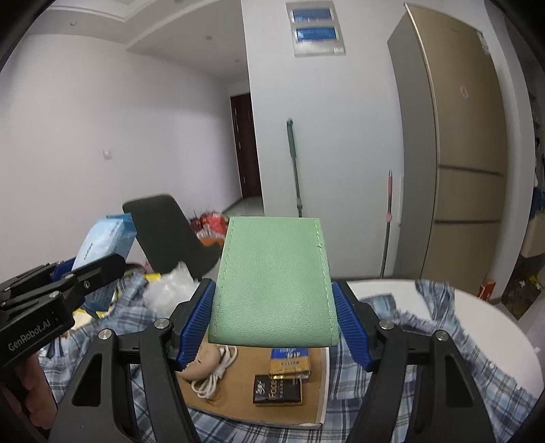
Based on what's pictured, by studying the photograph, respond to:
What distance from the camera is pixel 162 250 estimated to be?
3.161ft

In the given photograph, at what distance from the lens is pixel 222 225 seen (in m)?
2.50

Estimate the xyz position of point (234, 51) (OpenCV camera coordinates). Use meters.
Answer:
(-0.492, -2.339, 2.028)

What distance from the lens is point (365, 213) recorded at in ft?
4.18

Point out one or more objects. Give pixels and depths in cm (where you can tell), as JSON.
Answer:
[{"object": "brown cardboard tray", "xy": [317, 402], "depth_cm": 20.5}, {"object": "green leather pouch", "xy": [273, 283], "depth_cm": 11.8}, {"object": "dark packet", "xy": [278, 392], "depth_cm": 21.2}, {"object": "white round table", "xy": [494, 317]}, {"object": "blue plaid cloth", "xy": [402, 392]}, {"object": "gold-blue packet", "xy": [290, 363], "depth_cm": 24.5}]

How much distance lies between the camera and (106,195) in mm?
1344

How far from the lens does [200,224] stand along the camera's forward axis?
2401 mm

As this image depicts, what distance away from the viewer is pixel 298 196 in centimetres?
132.0

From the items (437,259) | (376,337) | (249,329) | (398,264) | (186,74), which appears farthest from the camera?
(186,74)

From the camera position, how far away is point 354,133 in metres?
1.11

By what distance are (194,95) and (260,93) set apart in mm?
2025

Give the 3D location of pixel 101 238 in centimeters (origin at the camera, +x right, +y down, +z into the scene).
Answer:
(-13.2, 0.8, 12.3)

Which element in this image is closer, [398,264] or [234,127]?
[398,264]

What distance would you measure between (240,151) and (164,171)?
215.6cm

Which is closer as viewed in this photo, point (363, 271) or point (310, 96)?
point (310, 96)

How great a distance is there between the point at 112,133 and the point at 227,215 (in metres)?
2.30

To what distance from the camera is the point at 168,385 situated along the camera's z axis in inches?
1.71

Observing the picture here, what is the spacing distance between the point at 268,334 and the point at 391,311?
35.4 cm
